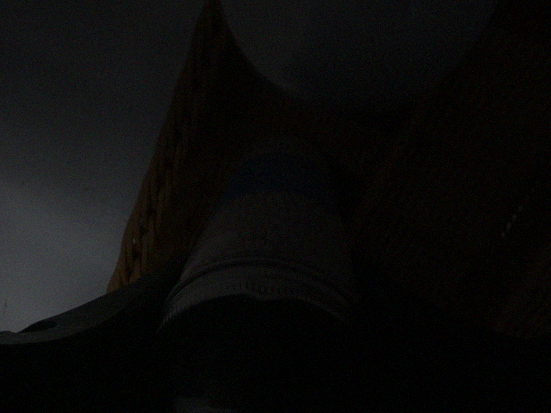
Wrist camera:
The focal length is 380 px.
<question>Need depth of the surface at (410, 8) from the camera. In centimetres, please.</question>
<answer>Roughly 7.2 centimeters.</answer>
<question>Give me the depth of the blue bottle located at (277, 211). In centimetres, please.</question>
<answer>Roughly 11.7 centimeters.</answer>
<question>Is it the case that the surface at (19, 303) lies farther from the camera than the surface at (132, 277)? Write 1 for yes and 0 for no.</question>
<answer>1</answer>
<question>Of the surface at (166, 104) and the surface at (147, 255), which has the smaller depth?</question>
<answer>The surface at (147, 255).</answer>
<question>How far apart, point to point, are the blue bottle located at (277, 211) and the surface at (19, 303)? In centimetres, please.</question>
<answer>Roughly 28.0 centimeters.</answer>
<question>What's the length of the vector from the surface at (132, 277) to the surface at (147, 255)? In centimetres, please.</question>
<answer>Roughly 1.5 centimeters.</answer>
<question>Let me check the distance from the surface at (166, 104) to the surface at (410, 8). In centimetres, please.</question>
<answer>Roughly 19.9 centimeters.</answer>
